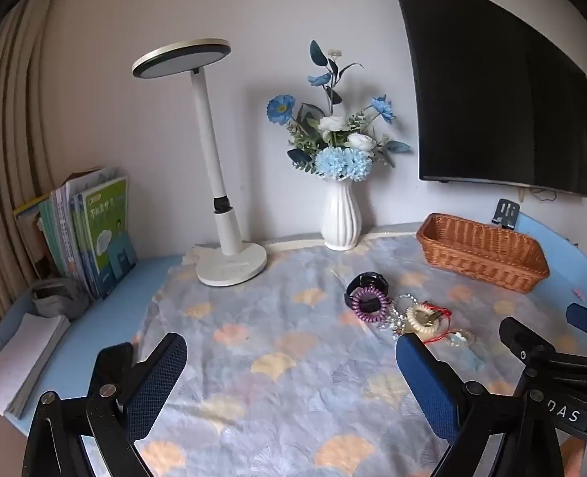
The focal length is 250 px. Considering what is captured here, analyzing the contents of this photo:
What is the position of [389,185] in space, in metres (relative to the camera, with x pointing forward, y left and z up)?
(0.592, -0.238, 0.136)

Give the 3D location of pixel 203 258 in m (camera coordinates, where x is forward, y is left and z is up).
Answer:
(0.558, 0.208, -0.044)

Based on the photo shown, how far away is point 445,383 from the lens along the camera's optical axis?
6.4cm

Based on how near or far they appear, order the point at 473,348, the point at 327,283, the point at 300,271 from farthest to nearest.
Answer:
the point at 300,271
the point at 327,283
the point at 473,348

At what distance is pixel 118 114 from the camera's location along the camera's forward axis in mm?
492

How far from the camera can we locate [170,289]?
48.2cm

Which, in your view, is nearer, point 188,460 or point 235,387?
point 188,460

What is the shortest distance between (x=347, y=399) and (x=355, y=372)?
4.0 cm

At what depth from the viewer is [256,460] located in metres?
0.176

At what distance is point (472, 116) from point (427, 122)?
12.9 centimetres

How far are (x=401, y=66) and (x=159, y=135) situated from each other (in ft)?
1.994

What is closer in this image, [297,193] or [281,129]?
[281,129]

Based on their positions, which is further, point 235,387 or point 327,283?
point 327,283

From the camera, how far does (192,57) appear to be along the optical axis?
283 mm

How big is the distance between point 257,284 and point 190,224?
0.915ft

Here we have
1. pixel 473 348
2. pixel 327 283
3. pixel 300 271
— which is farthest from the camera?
pixel 300 271

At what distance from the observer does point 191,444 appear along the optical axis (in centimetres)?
19.0

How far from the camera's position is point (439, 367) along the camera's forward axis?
0.238 ft

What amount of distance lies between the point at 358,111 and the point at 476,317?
0.468 meters

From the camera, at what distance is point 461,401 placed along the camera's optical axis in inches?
2.09

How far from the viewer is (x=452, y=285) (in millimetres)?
389

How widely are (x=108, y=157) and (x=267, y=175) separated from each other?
1.498 feet

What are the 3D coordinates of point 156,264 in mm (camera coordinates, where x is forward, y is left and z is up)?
(609, 371, -64)
